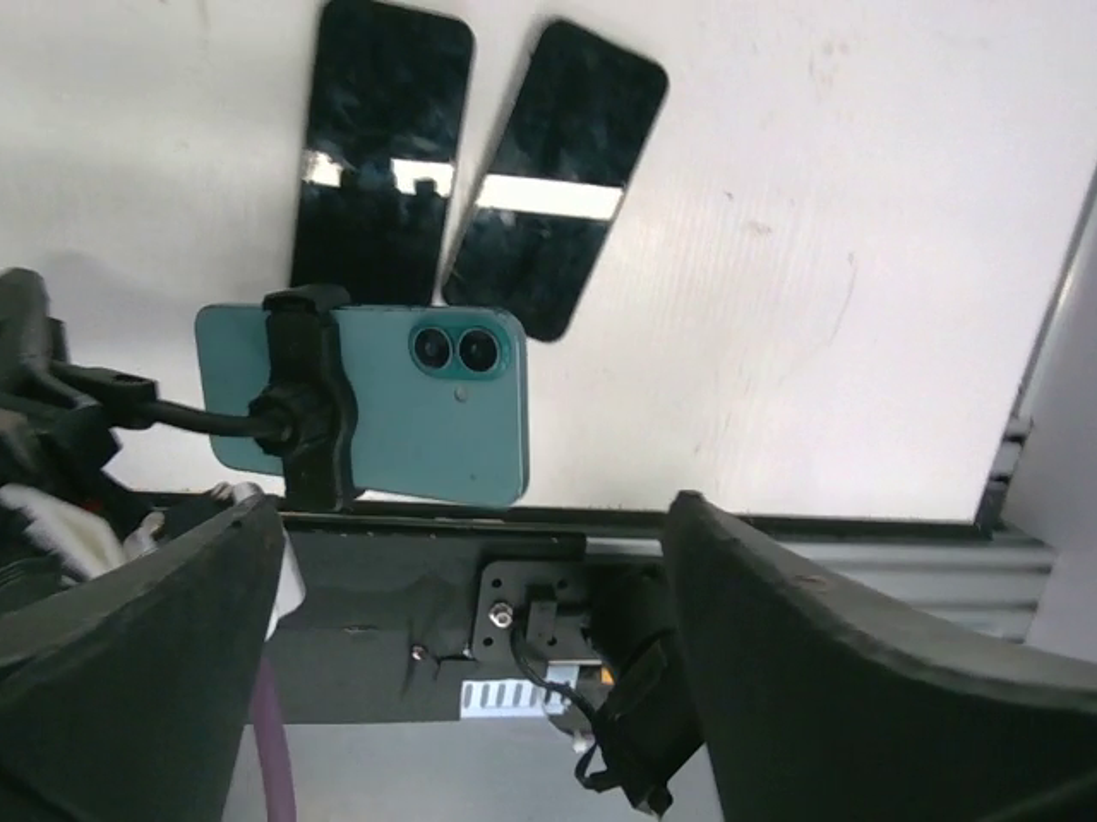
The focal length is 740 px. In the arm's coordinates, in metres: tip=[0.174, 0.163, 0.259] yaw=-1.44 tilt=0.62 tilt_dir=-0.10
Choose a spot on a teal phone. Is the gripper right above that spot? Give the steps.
Teal phone: pixel (432, 358)
Where the gripper would land: (428, 385)
Offset right in the image ≈ 0.001 m
Offset up in the image ≈ 0.010 m
Image right, in the arm's axes = (cos(yaw), sin(yaw)) = (cos(-1.44), sin(-1.44)) = (0.130, -0.991)
Image up, in the arm's axes = (-sin(yaw), cos(yaw)) = (0.991, 0.130)
Move = offset right × image right + offset up × image up = 0.001 × (0.130, -0.991) + 0.010 × (0.991, 0.130) = (0.010, 0.000) m
Target = tip + move = (0.174, 0.163) + (0.010, 0.000) = (0.184, 0.163) m
Length of the move = √(0.010² + 0.000²) = 0.010 m
Lined up (within 0.02 m)? 0.010 < 0.02, so yes
